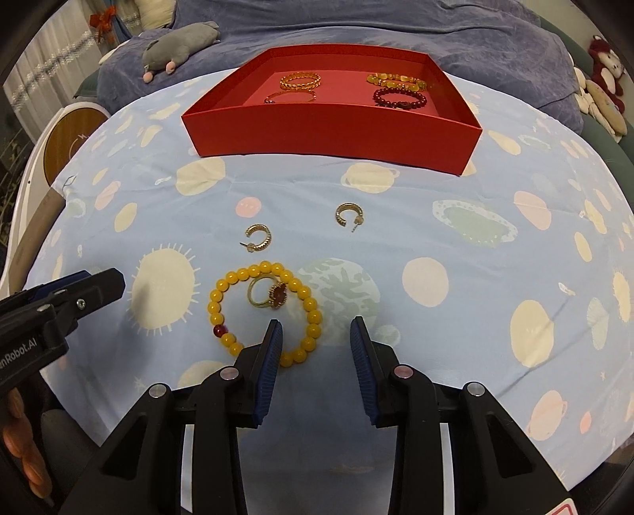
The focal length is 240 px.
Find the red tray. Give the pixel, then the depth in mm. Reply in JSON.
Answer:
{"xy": [328, 135], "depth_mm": 167}

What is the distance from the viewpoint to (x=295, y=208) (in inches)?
6.46

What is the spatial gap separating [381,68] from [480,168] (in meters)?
0.23

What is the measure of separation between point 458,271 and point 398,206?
0.196 ft

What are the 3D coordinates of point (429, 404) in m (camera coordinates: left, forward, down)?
(-0.034, 0.062, 0.042)

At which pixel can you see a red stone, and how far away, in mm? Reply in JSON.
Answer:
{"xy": [273, 294], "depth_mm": 136}

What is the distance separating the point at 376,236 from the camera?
0.15m

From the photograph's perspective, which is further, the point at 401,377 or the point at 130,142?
the point at 130,142

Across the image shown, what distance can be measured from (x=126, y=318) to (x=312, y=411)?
145 mm

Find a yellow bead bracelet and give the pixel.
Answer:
(216, 294)

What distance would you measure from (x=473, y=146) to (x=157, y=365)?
265 mm

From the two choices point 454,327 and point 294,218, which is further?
point 294,218

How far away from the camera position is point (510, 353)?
10.8cm

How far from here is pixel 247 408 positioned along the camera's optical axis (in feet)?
0.22

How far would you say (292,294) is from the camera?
5.37 inches

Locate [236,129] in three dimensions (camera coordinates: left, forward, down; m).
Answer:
(0.067, 0.171, -0.112)

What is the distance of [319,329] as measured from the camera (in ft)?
0.41

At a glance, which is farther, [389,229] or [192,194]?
[192,194]

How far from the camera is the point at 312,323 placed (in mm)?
128

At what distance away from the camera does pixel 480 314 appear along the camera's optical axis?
121 mm
